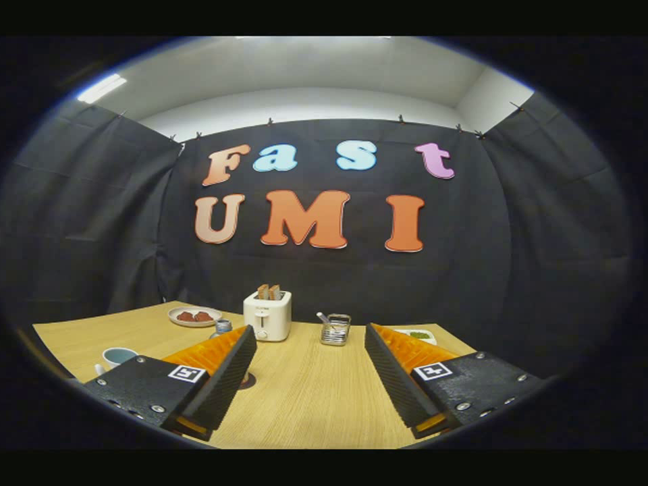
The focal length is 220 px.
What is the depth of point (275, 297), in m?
0.694
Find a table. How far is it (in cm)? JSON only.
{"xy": [298, 398], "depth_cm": 34.5}
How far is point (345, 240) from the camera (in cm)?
87.7
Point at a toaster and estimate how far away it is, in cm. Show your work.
Position in the image: (268, 315)
Endpoints: (244, 316), (291, 316)
Span in the image = 291 − 244 = 47 px
Real span ≈ 14.1 cm
Depth = focal length × real span ÷ span in the image = 220 × 14.1 ÷ 47 = 66.0 cm
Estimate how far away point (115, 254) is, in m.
0.738
